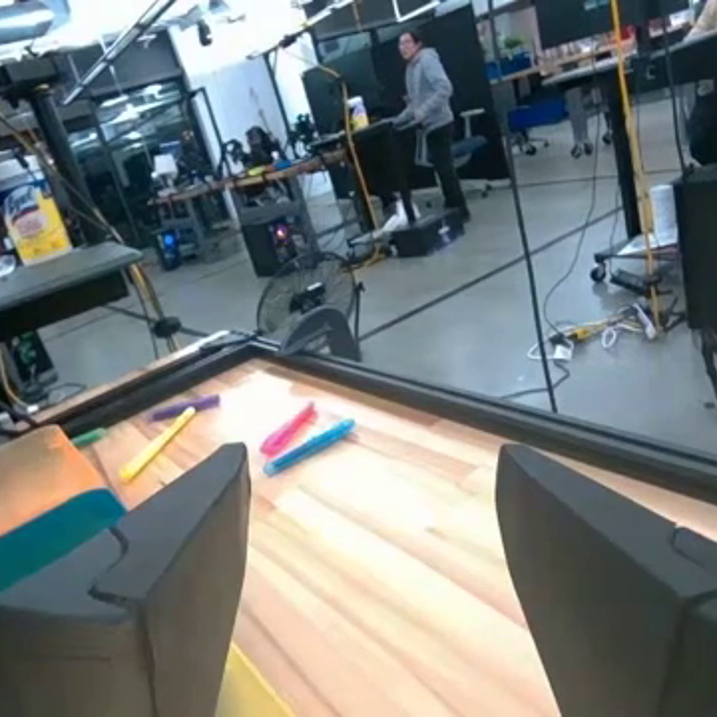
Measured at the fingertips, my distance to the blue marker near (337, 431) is 17.4 inches.
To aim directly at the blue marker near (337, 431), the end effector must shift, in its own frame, down.
